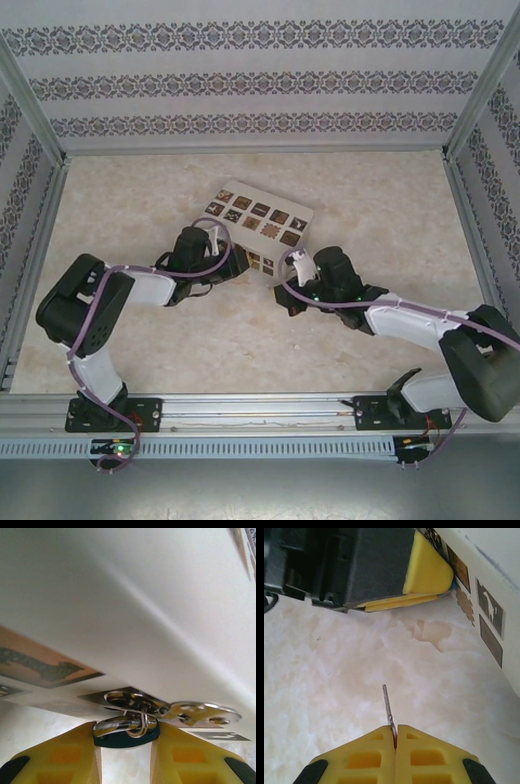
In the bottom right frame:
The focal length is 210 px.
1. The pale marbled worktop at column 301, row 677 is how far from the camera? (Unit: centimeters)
About 26.4 cm from the camera.
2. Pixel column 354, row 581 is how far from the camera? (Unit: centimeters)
About 12.1 cm from the camera.
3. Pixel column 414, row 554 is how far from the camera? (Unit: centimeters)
About 11.9 cm from the camera.
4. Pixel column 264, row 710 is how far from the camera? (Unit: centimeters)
About 27.3 cm from the camera.
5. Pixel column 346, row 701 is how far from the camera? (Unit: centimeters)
About 21.5 cm from the camera.
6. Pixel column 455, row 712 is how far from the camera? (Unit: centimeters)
About 16.2 cm from the camera.
